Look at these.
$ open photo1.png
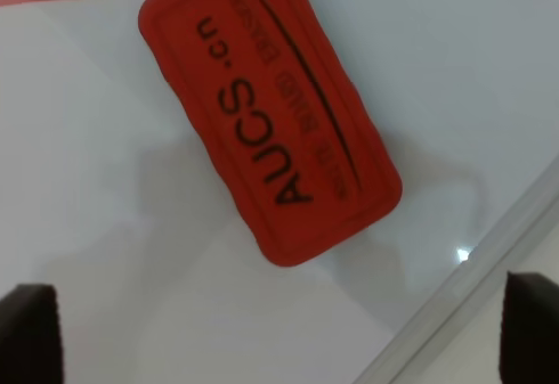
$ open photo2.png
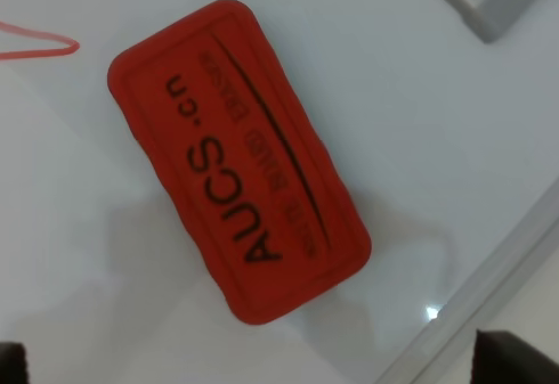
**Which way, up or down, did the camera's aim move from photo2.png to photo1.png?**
Down

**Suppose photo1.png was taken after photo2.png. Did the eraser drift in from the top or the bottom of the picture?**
The bottom

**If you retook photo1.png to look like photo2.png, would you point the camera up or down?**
Up

